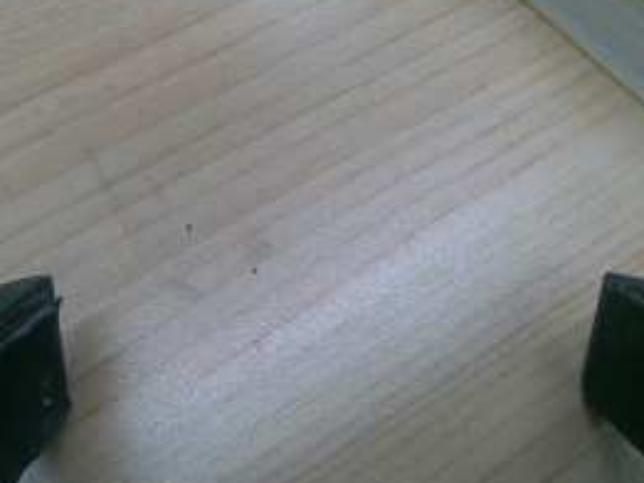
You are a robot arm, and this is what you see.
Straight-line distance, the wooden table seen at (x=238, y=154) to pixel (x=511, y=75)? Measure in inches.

2.6

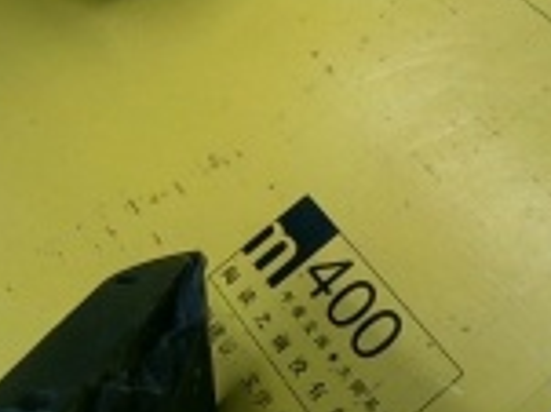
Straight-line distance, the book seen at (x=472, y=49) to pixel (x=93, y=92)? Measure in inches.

2.2

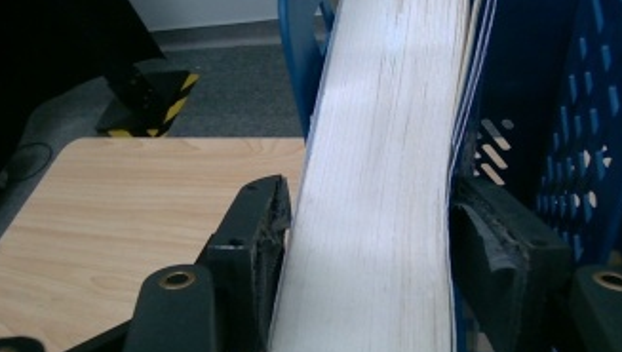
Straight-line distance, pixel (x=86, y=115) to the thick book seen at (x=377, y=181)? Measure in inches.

72.9

